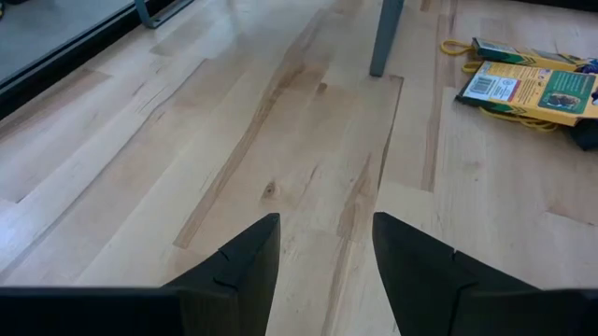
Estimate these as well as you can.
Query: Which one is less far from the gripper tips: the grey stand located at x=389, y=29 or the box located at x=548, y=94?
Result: the grey stand
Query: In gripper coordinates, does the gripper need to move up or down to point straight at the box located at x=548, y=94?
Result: up
